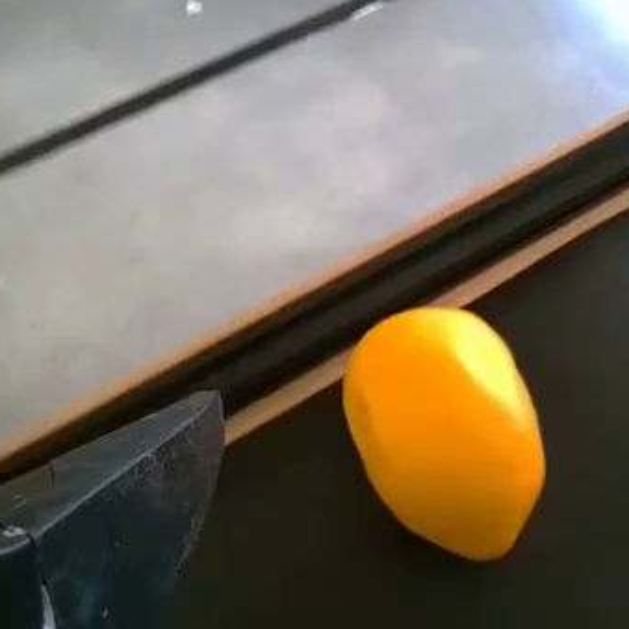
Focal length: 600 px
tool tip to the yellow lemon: 5.7 cm
